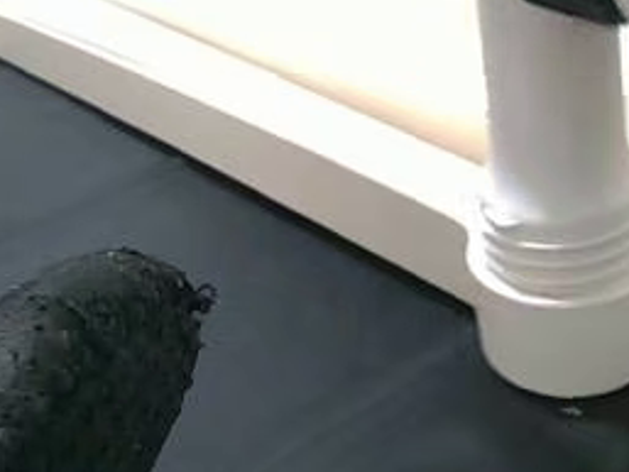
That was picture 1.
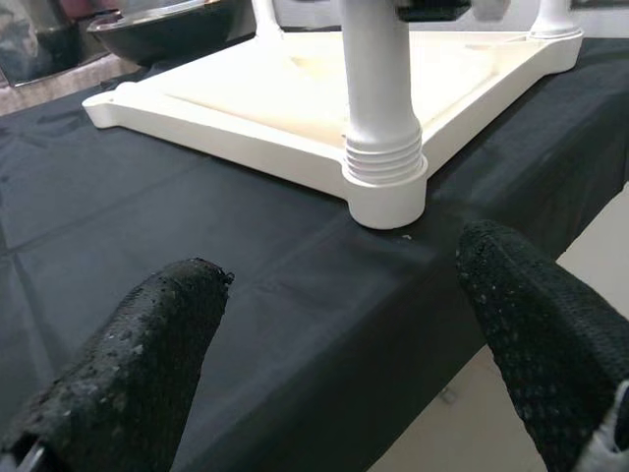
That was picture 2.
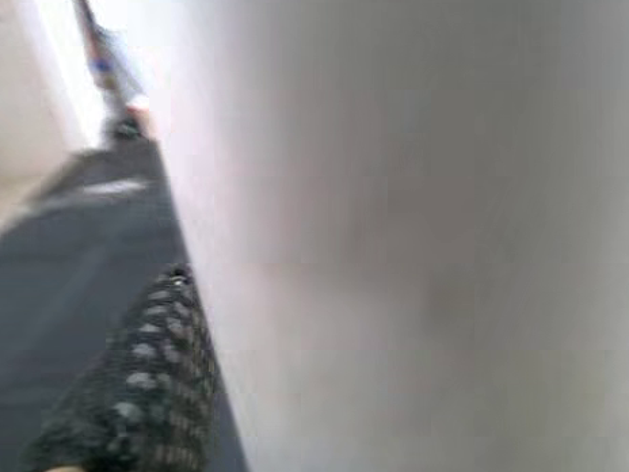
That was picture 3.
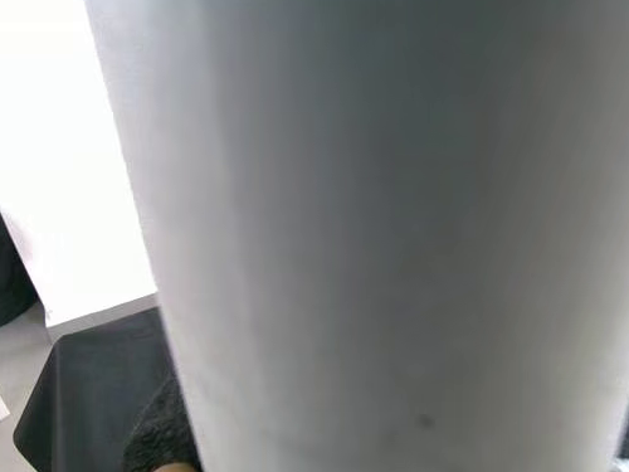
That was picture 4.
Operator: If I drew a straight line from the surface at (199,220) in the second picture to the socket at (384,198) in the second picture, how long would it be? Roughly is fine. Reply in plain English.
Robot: Straight line: 142 mm.
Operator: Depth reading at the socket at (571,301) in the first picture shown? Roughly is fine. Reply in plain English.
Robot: Close to 243 mm.
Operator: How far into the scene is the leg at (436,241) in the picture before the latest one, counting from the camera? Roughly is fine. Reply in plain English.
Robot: It's about 56 mm away.
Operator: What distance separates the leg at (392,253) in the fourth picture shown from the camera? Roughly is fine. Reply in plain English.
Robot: Maybe 46 mm.
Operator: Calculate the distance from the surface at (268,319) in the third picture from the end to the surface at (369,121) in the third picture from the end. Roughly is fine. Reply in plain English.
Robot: Looks like 116 mm.
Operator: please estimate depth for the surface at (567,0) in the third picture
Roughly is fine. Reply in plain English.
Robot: Close to 48 mm.
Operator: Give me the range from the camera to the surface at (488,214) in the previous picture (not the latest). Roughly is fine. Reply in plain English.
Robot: 55 mm from the camera.
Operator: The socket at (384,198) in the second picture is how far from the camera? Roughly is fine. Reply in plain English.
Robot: Maybe 231 mm.
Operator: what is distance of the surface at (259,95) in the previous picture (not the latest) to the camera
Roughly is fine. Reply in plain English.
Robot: The camera is 54 mm from the surface at (259,95) in the previous picture (not the latest).
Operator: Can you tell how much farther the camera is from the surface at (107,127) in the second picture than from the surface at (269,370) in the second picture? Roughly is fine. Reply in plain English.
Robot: Depth difference is 327 mm.
